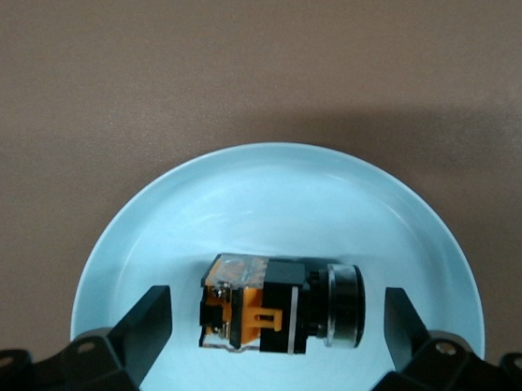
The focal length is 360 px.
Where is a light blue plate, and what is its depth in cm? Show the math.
Position in the image: (265, 198)
Edge pixels: (85, 267), (469, 267)
Size in the image = 469 − 85 = 384 px
Actual size ≈ 17.0 cm
Depth = focal length × actual size ÷ size in the image = 360 × 17.0 ÷ 384 = 15.9 cm
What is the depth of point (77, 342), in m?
0.104
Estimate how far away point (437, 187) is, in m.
0.175
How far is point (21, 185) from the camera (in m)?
0.174
